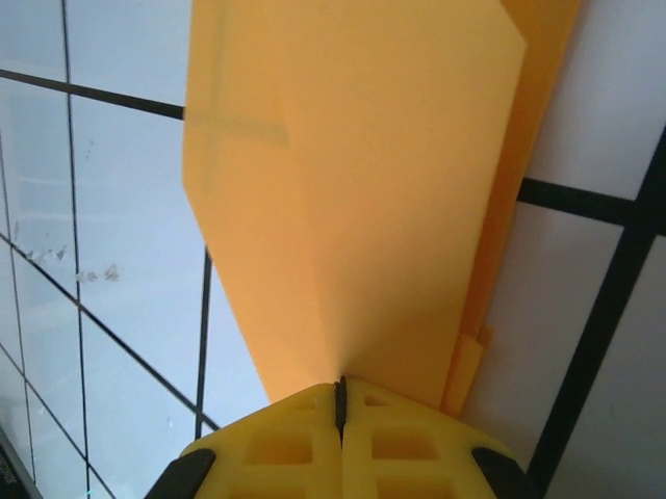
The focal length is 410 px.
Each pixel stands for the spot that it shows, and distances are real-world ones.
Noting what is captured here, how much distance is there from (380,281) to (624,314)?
41 millimetres

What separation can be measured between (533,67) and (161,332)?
14.3cm

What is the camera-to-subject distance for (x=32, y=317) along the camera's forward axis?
0.253 metres

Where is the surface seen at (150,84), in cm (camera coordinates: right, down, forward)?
(-5.8, -5.4, 13.1)

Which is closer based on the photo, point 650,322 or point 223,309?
point 650,322

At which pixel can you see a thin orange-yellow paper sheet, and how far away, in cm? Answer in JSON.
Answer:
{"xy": [354, 187], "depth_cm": 8.3}

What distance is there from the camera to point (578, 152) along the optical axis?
62 mm

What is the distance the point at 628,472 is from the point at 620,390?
0.014 meters

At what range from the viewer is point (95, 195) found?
0.170 metres

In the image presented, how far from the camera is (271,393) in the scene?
0.118 m

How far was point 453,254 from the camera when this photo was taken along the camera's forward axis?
74mm

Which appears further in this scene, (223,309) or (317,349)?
(223,309)

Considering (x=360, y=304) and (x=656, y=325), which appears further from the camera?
(x=360, y=304)

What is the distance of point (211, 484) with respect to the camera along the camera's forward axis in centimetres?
5.6

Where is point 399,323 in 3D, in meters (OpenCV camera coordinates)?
(0.013, 0.014, 0.083)

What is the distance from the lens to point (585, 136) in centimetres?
6.2

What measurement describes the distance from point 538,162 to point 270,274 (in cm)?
6.9

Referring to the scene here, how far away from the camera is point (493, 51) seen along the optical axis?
64 millimetres
